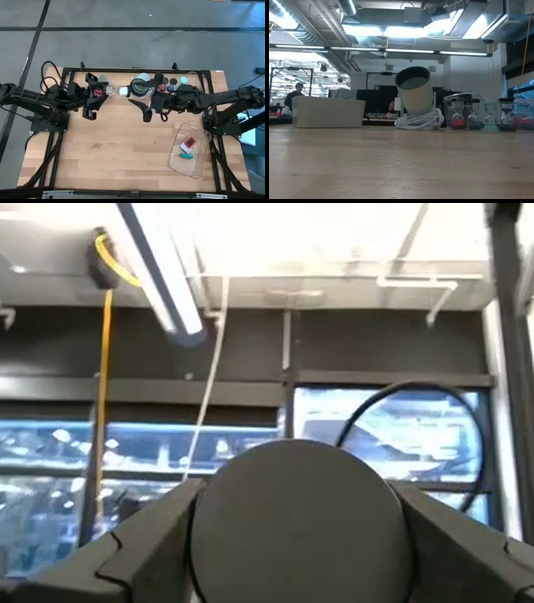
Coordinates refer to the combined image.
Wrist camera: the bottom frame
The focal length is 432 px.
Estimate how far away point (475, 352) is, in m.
3.341
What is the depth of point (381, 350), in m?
3.385
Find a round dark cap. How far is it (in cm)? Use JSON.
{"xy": [303, 528], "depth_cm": 9.0}
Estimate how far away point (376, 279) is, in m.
3.048
